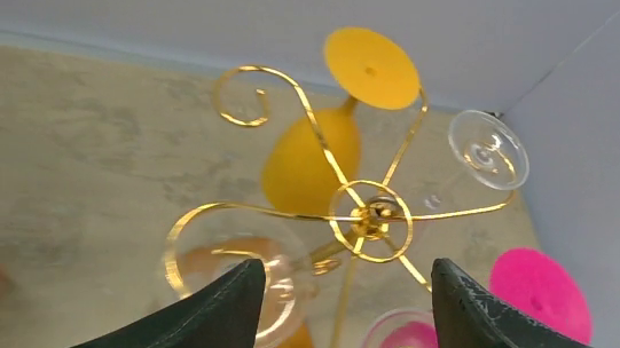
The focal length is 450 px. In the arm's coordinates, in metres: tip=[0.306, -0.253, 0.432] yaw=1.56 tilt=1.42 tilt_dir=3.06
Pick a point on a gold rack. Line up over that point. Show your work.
Gold rack: at (369, 218)
Going straight down, the gripper lands at: (285, 325)
Offset right in the image ~ 0.050 m
Offset up in the image ~ 0.077 m
Image right, in the arm's axes = (cos(yaw), sin(yaw)) = (cos(1.56), sin(1.56)) = (0.011, 1.000)
Image up, in the arm's axes = (-sin(yaw), cos(yaw)) = (-1.000, 0.011)
Move = offset right * image right + offset up * image up = 0.050 * (0.011, 1.000) + 0.077 * (-1.000, 0.011) = (-0.076, 0.051) m
Target = tip + move = (0.306, -0.253) + (-0.076, 0.051) = (0.230, -0.202) m
Length of the move = sqrt((-0.076)**2 + 0.051**2) = 0.092 m
Lined up already (within 0.02 m)? 0.092 >= 0.02, so no
